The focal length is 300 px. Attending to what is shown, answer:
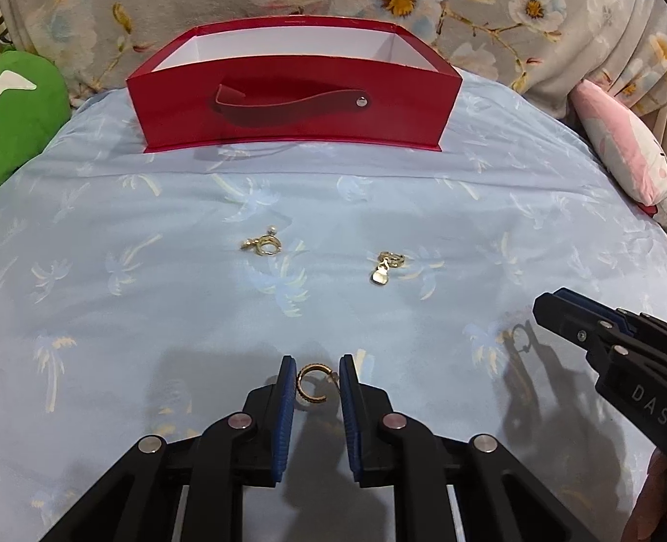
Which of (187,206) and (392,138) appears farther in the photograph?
(392,138)

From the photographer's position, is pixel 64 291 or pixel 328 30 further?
pixel 328 30

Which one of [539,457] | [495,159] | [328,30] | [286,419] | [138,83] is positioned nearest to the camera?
[286,419]

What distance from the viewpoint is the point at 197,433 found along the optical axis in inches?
4.27

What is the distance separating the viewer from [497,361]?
5.76 inches

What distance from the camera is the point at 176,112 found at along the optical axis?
0.23 meters

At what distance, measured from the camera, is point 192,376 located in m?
0.12

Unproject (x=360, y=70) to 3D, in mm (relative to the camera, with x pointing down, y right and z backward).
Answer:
(-177, 26, -223)

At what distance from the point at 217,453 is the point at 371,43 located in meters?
0.53

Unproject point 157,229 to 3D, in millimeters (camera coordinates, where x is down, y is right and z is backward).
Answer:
(-30, -122, -183)

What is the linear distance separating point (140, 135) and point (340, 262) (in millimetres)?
300

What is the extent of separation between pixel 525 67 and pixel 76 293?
2.724ft

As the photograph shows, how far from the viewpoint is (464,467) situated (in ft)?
0.20

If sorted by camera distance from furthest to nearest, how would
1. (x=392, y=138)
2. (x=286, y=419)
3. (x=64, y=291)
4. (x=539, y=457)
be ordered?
(x=392, y=138) > (x=64, y=291) > (x=539, y=457) > (x=286, y=419)

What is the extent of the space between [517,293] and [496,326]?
38 mm

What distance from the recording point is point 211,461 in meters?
0.05

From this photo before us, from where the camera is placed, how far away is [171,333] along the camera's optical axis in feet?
0.45

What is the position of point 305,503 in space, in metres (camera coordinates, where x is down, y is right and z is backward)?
(0.095, -0.010, -0.096)

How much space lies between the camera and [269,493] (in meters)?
0.10

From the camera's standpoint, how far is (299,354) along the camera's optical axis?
0.14m

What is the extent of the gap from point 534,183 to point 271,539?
406 millimetres

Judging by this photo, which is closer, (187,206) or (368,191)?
(187,206)

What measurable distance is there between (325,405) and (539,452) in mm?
123
